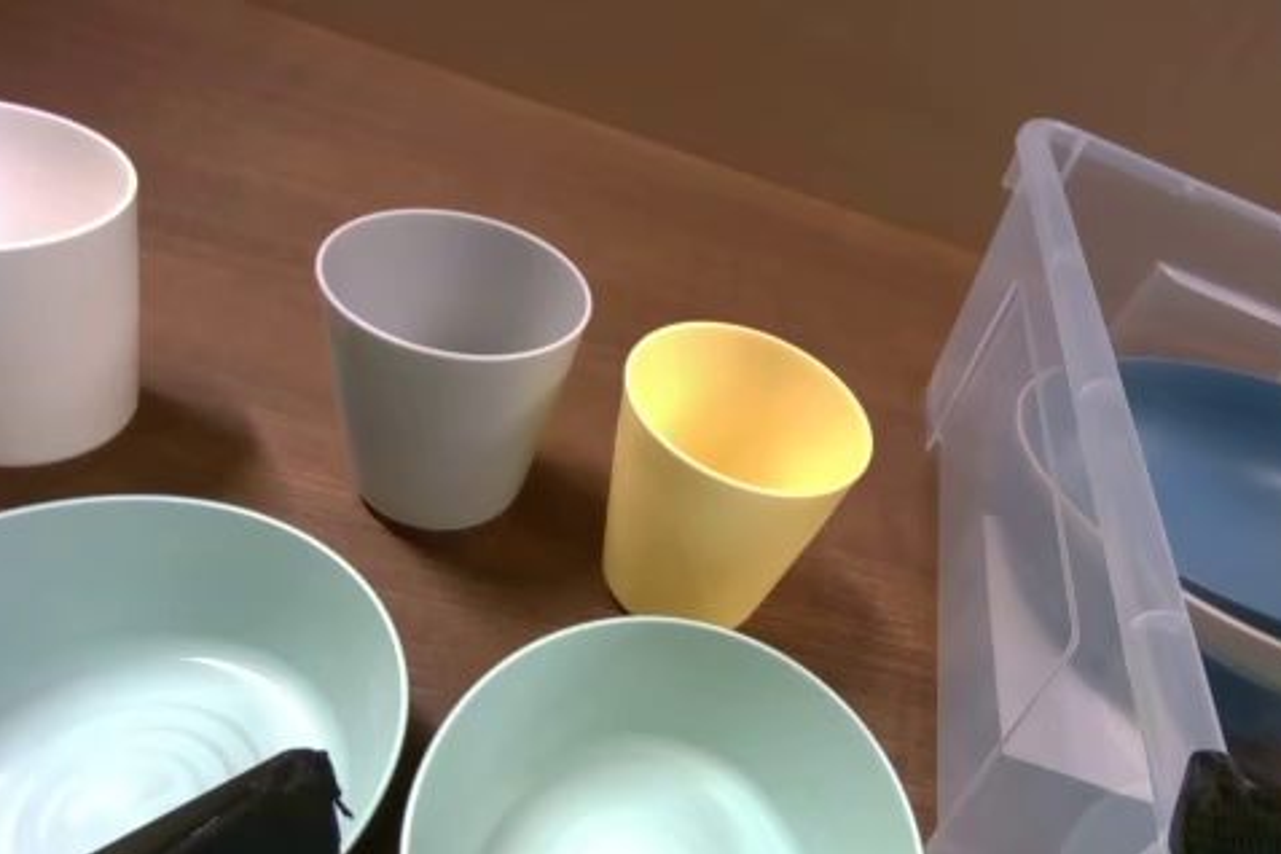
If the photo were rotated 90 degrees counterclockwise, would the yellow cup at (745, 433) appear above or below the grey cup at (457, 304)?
Above.
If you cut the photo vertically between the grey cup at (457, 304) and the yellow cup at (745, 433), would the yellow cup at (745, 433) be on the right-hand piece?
Yes.
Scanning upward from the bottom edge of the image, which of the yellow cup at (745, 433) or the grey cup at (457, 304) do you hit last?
The grey cup.
